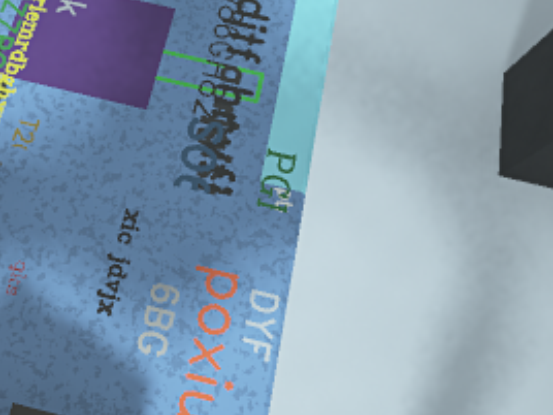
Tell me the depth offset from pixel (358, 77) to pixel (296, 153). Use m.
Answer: roughly -1.170 m
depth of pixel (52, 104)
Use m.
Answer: roughly 0.172 m
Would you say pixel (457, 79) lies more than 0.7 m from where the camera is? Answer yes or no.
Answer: yes
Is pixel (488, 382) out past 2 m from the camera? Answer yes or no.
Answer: no
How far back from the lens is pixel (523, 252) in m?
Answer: roughly 1.292 m
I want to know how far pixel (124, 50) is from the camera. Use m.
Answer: roughly 0.187 m
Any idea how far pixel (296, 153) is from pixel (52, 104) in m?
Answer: roughly 0.086 m
